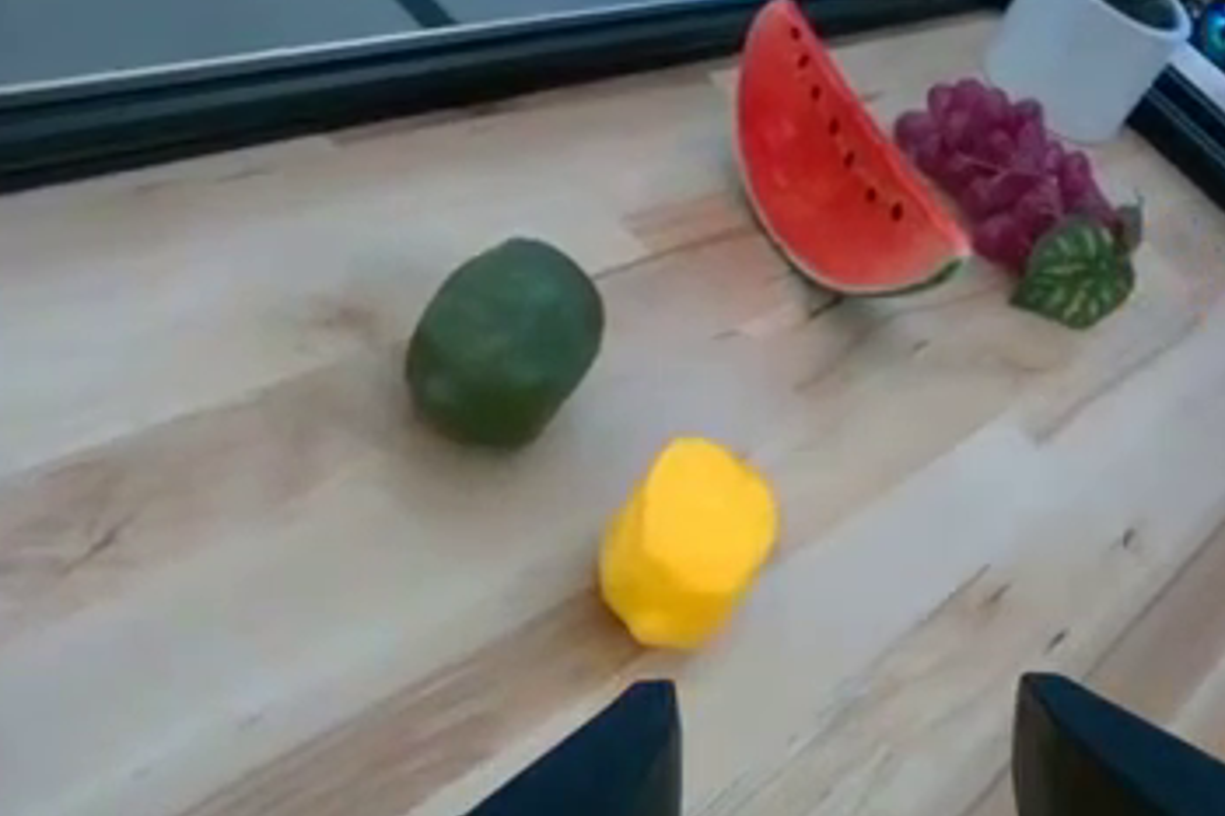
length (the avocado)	2.7 inches.
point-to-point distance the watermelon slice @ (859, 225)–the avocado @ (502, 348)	7.1 inches.
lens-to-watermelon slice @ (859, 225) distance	17.7 inches.
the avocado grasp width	1.8 inches.
